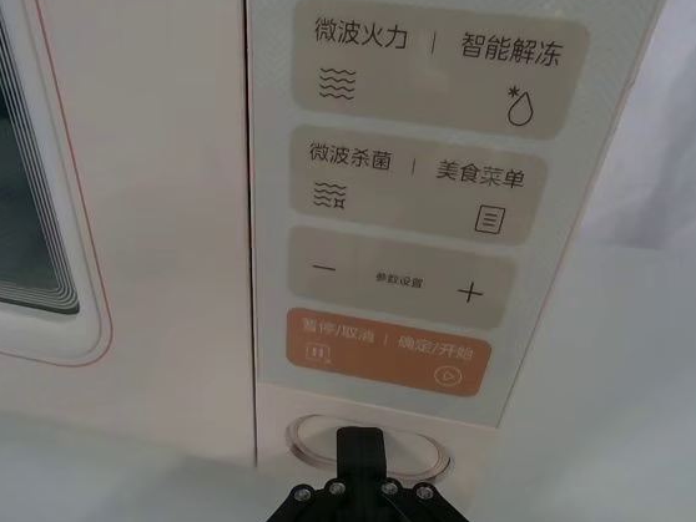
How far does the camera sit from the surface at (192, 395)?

I'd say 0.172m.

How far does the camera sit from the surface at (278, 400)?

I'd say 0.164m.

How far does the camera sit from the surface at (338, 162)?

I'd say 0.117m.

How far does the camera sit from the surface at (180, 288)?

I'd say 0.147m.

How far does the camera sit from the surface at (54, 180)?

I'd say 0.136m.

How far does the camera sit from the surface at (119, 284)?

I'd say 0.151m.

